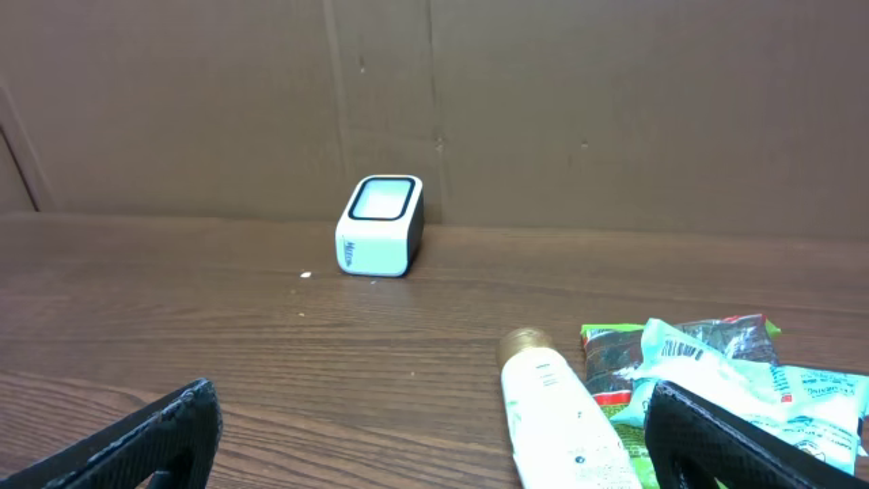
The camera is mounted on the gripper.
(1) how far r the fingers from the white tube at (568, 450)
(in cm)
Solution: Approximately 19.8cm.
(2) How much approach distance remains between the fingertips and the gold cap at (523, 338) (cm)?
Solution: About 20.4cm.
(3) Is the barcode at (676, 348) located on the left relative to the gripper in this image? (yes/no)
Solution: no
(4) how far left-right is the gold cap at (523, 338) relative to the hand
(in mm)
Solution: From here, 69mm to the right.
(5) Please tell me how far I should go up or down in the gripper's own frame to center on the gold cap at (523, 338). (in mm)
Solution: Go 135mm down.
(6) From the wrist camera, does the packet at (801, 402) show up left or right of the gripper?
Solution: For the packet at (801, 402), it's right.
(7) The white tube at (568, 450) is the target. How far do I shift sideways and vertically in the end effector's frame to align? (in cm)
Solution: You'd move 7.9cm to the right and 14.4cm down.
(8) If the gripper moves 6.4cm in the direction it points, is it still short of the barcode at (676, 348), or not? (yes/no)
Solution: yes
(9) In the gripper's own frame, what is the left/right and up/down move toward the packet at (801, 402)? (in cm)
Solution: Go 19.4cm to the right and 10.0cm down.
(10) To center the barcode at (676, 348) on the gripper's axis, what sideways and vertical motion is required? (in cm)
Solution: Move 15.6cm to the right and 10.6cm down.
